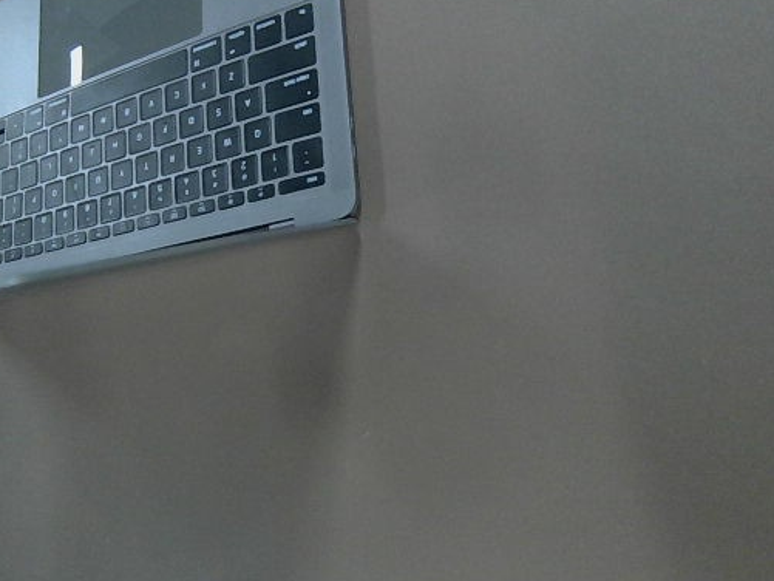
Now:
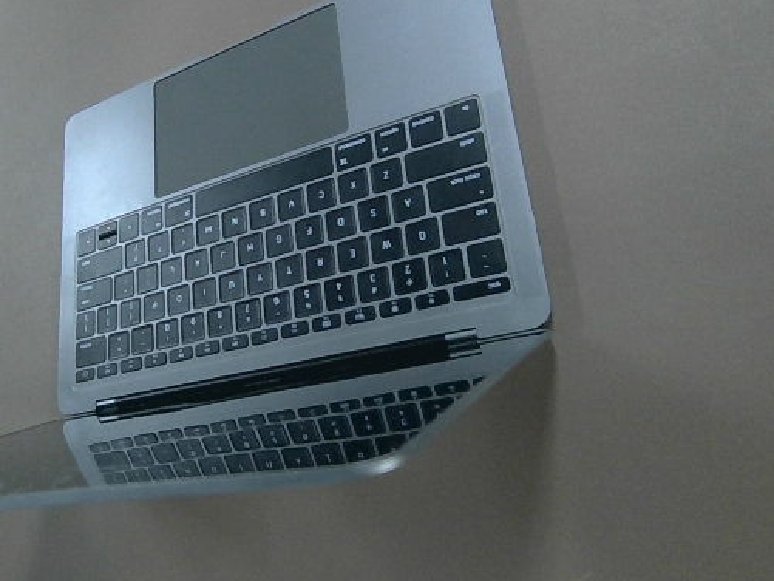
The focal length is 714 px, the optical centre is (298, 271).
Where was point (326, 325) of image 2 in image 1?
[174, 217]
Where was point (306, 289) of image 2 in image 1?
[159, 184]
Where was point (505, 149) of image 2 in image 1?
[332, 52]
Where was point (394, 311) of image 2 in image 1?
[230, 203]
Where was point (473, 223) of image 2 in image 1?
[299, 122]
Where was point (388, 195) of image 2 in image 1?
[232, 95]
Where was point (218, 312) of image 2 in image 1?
[86, 206]
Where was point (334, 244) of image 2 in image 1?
[184, 142]
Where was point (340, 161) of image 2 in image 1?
[194, 63]
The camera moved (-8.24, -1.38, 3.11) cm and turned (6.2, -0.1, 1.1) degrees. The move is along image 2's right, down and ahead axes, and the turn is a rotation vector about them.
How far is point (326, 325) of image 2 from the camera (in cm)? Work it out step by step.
In image 1: (174, 217)
Lens distortion: small
Corrected for the turn = (174, 217) rotated by (-6.2, 0.1, -1.1) degrees = (175, 297)
Disparity in x = 175 - 326 = -151 px
Pixels from centre = 175 - 298 = -123 px
Depth = (focal length · move right - pixels from centre · move ahead) / disparity = (714 · (-8.24) - (-123) · 3.11) / (-151) = (-5883.36 - (-382.53)) / (-151) = -5500.83 / (-151) = 36.4 cm
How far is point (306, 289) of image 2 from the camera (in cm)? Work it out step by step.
In image 1: (159, 184)
Lens distortion: small
Corrected for the turn = (159, 184) rotated by (-6.2, 0.1, -1.1) degrees = (160, 264)
Disparity in x = 160 - 306 = -146 px
Pixels from centre = 160 - 298 = -138 px
Depth = (focal length · move right - pixels from centre · move ahead) / disparity = (714 · (-8.24) - (-138) · 3.11) / (-146) = (-5883.36 - (-429.18)) / (-146) = -5454.18 / (-146) = 37.4 cm
